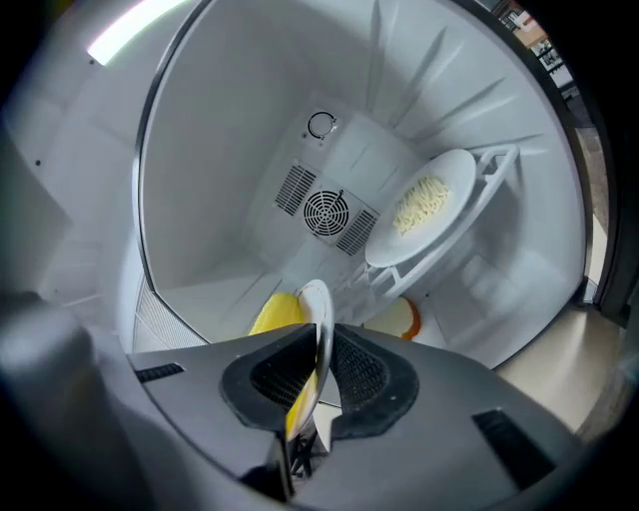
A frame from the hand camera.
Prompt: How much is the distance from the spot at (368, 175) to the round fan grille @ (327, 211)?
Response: About 0.088 m

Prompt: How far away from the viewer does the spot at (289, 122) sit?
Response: About 0.195 m

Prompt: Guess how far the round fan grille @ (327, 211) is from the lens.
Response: About 0.248 m

